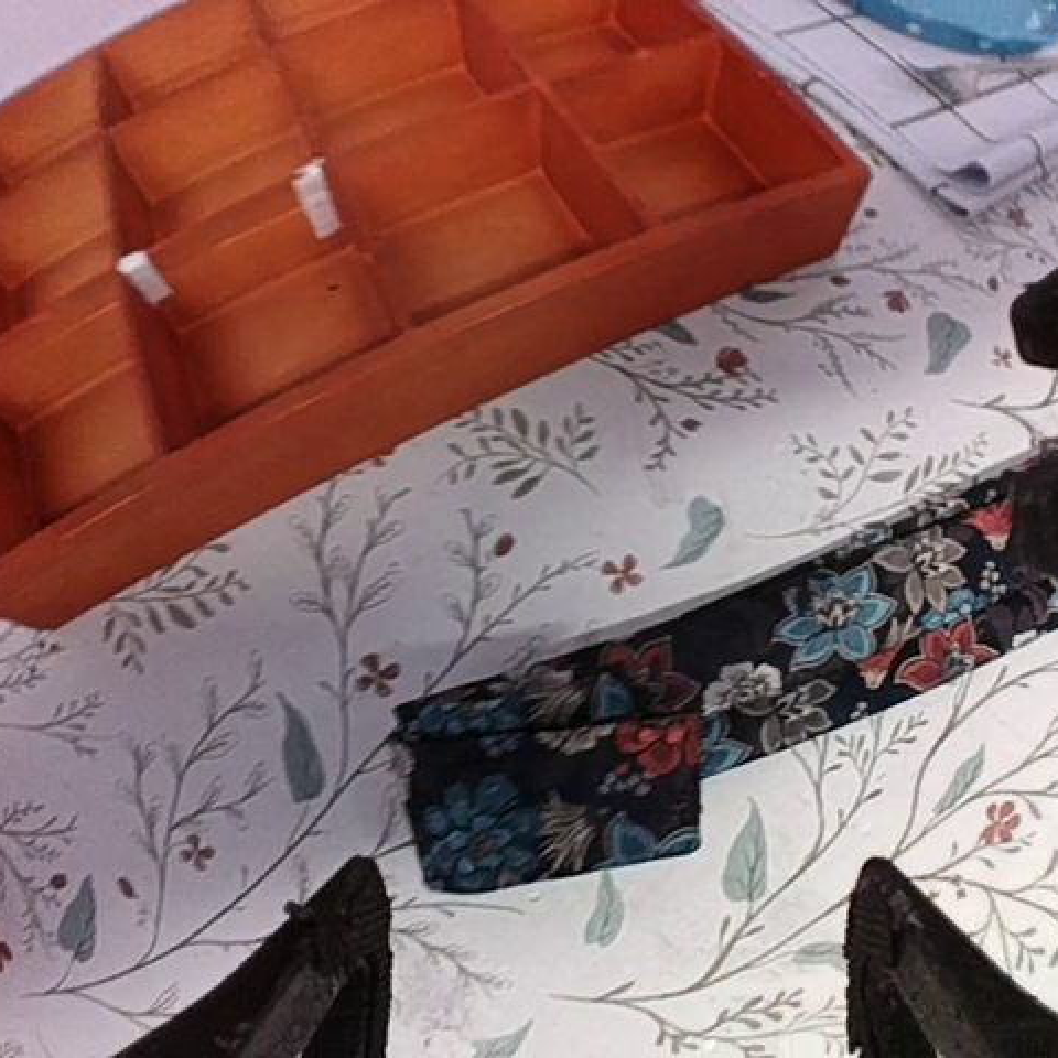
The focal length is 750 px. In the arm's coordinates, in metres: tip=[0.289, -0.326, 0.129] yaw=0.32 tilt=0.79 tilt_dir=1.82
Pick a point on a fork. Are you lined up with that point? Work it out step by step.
Fork: at (955, 87)
Spot straight below the gripper: (594, 845)
Offset right in the picture ≈ 0.187 m
Offset up in the picture ≈ 0.342 m
Picture right, in the arm's axes = (cos(yaw), sin(yaw)) = (cos(0.32), sin(0.32)) = (0.949, 0.315)
Picture up, in the arm's axes = (-sin(yaw), cos(yaw)) = (-0.315, 0.949)
Move = offset right × picture right + offset up × picture up = 0.187 × (0.949, 0.315) + 0.342 × (-0.315, 0.949) = (0.070, 0.383) m
New position = tip + move = (0.289, -0.326) + (0.070, 0.383) = (0.359, 0.057) m
Distance to move = √(0.070² + 0.383²) = 0.389 m
Lined up (within 0.02 m)? 0.389 ≥ 0.02, so no
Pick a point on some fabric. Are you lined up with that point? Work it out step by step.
Fabric: at (558, 770)
Spot straight below the gripper: (594, 845)
Offset right in the picture ≈ -0.008 m
Offset up in the picture ≈ 0.020 m
Picture right, in the arm's axes = (cos(yaw), sin(yaw)) = (cos(0.32), sin(0.32)) = (0.949, 0.315)
Picture up, in the arm's axes = (-sin(yaw), cos(yaw)) = (-0.315, 0.949)
Move = offset right × picture right + offset up × picture up = -0.008 × (0.949, 0.315) + 0.020 × (-0.315, 0.949) = (-0.014, 0.016) m
New position = tip + move = (0.289, -0.326) + (-0.014, 0.016) = (0.275, -0.310) m
Distance to move = √((-0.014)² + 0.016²) = 0.021 m
Lined up (within 0.02 m)? 0.021 ≥ 0.02, so no
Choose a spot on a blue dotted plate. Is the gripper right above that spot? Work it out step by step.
Blue dotted plate: at (968, 31)
Spot straight below the gripper: (594, 845)
Offset right in the picture ≈ 0.197 m
Offset up in the picture ≈ 0.373 m
Picture right, in the arm's axes = (cos(yaw), sin(yaw)) = (cos(0.32), sin(0.32)) = (0.949, 0.315)
Picture up, in the arm's axes = (-sin(yaw), cos(yaw)) = (-0.315, 0.949)
Move = offset right × picture right + offset up × picture up = 0.197 × (0.949, 0.315) + 0.373 × (-0.315, 0.949) = (0.069, 0.416) m
New position = tip + move = (0.289, -0.326) + (0.069, 0.416) = (0.358, 0.090) m
Distance to move = √(0.069² + 0.416²) = 0.422 m
Lined up (within 0.02 m)? 0.422 ≥ 0.02, so no
